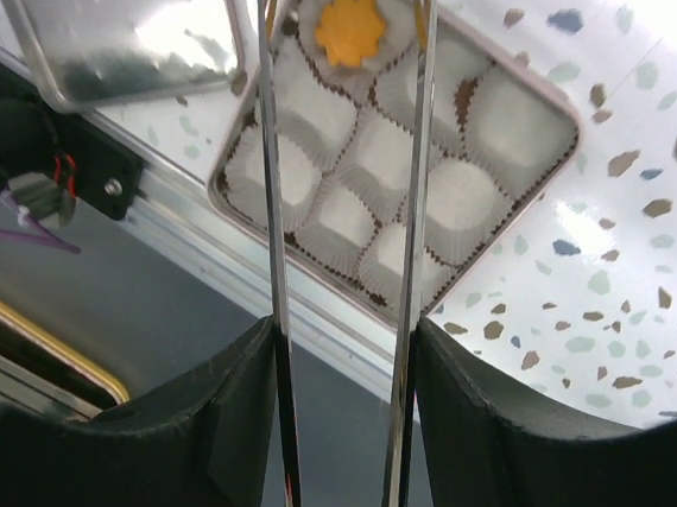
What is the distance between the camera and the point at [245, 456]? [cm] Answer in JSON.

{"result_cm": 9.9}

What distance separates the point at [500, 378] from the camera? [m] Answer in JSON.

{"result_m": 0.093}

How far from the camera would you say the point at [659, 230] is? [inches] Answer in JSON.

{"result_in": 12.0}

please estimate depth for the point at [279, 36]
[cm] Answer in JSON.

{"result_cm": 29.7}

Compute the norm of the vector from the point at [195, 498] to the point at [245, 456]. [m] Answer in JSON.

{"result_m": 0.032}

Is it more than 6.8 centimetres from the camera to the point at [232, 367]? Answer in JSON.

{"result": true}

